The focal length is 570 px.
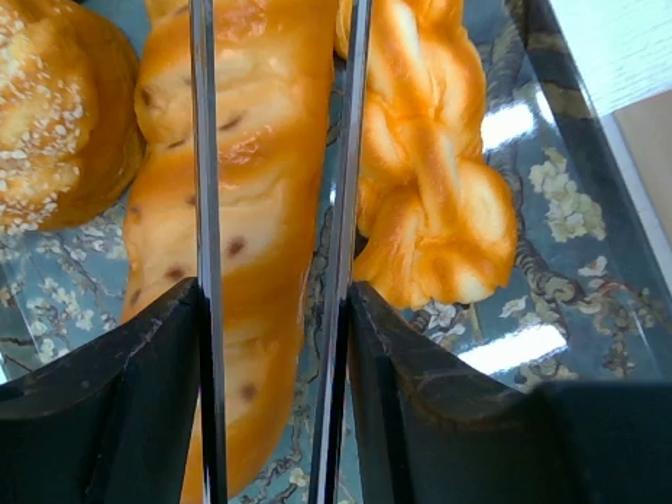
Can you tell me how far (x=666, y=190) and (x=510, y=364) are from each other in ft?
0.330

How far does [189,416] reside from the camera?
13.4 centimetres

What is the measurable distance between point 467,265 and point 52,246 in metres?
0.209

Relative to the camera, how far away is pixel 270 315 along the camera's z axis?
0.751ft

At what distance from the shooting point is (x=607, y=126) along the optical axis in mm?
259

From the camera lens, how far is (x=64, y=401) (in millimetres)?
69

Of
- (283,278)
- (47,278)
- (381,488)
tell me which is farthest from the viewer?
(47,278)

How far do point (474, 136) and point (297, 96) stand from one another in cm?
7.7

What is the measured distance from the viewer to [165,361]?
0.110 meters

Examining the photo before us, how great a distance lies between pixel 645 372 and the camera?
0.269 m

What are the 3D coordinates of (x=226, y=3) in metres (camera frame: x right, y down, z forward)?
(-0.041, -0.093, 0.207)

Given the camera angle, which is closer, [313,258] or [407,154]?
[407,154]

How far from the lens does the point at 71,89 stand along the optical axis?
20.2 centimetres

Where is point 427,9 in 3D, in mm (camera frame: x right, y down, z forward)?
(38, -101, 235)

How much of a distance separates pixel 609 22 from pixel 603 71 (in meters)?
0.022

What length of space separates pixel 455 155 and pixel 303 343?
0.115 m

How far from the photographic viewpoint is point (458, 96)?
236 millimetres

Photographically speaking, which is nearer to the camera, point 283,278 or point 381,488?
point 381,488

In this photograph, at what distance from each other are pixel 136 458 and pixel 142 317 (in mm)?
29

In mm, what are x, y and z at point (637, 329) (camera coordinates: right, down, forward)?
(136, 35, 267)

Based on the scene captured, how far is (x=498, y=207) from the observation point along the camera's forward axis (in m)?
0.244

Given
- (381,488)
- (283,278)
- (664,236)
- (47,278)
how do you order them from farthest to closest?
(47,278), (664,236), (283,278), (381,488)
